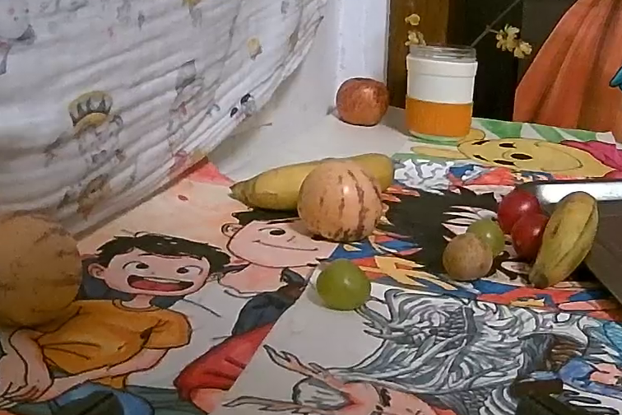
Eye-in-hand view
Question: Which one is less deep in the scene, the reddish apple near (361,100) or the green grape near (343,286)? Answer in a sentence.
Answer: It's the green grape.

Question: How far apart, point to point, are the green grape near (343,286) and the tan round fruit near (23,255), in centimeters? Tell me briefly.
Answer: Just about 15.0 cm.

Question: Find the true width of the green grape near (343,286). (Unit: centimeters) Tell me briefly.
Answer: Approximately 2.6 cm.

